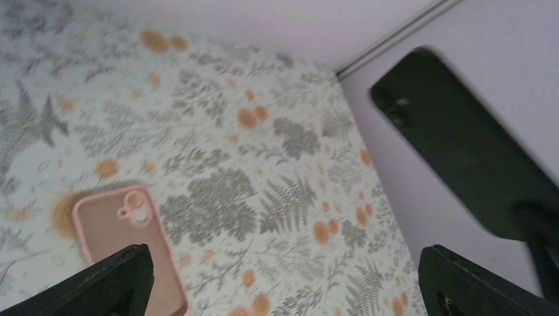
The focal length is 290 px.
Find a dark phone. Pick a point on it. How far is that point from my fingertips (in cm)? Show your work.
Where the fingertips would meet: at (286, 260), depth: about 9.5 cm
Dark phone: at (480, 162), depth: about 17.1 cm
Forward = object depth - fingertip depth = 17.1 - 9.5 = 7.6 cm
Right of the fingertips: about 11.9 cm
Down from the fingertips: about -3.1 cm
Straight-line distance = sqrt(forward^2 + right^2 + down^2) = sqrt(7.6^2 + 11.9^2 + (-3.1)^2) = 14.5 cm
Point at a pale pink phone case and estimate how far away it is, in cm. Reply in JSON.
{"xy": [113, 226], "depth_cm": 29.4}
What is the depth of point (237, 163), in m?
0.44
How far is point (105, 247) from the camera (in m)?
0.28
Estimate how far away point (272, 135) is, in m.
0.52
